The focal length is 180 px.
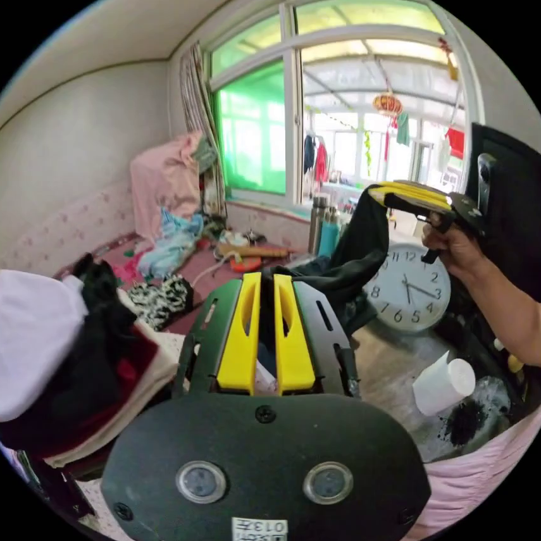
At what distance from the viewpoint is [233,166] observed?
166.6cm

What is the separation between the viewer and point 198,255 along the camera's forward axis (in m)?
1.27

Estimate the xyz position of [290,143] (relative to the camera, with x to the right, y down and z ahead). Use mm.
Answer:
(153, -936, 1129)

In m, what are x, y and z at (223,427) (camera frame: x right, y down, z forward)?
(-0.014, 0.047, 0.039)

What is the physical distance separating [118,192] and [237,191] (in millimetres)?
1702

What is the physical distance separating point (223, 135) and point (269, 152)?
64.0 centimetres

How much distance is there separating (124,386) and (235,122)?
6.775 ft

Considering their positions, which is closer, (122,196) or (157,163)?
(157,163)

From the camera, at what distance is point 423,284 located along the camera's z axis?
0.58 m

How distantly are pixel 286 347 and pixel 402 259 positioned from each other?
84.2 centimetres

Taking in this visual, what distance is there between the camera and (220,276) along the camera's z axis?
1.06 meters

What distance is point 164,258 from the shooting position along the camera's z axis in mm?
1149

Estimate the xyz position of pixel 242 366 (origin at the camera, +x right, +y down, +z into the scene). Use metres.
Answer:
(-0.011, 0.038, 0.065)

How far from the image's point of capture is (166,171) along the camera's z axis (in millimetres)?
1265

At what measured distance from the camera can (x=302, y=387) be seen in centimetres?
5.9

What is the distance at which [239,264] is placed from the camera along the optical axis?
110.5 cm

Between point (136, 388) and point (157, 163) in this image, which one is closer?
point (136, 388)

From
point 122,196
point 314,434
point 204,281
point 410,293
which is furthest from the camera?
point 122,196

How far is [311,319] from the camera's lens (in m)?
0.09

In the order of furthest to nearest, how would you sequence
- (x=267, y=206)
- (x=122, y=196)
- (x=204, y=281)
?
(x=122, y=196)
(x=267, y=206)
(x=204, y=281)

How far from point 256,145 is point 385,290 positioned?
1.58m

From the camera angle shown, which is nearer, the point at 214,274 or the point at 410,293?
the point at 410,293

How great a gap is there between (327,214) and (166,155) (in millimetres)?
1515
